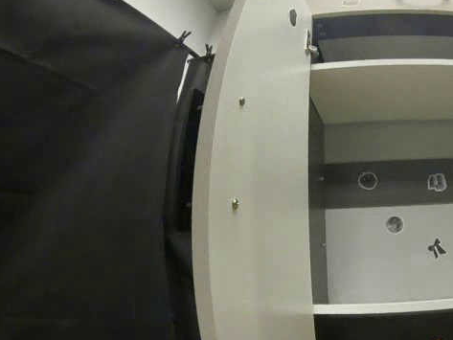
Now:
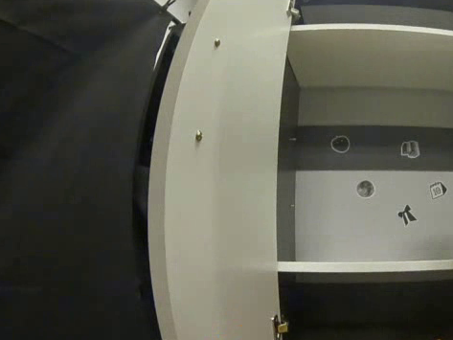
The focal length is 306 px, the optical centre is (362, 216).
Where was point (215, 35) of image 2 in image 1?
[241, 93]
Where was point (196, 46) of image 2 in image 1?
[220, 107]
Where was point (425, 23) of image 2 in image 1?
[442, 51]
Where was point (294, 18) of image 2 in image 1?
[313, 56]
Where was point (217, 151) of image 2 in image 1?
[251, 209]
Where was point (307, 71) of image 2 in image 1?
[330, 108]
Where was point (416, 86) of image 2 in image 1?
[438, 117]
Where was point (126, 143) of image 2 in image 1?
[154, 179]
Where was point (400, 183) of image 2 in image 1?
[429, 217]
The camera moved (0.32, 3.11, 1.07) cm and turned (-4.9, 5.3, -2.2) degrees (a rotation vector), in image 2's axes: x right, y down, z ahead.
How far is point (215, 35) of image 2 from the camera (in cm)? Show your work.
Same point in image 1: (241, 93)
Lens distortion: too large to triangulate
Estimated depth ≈ 19.9 cm
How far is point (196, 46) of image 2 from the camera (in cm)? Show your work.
Same point in image 1: (220, 107)
Lens distortion: too large to triangulate
Estimated depth ≈ 17.4 cm
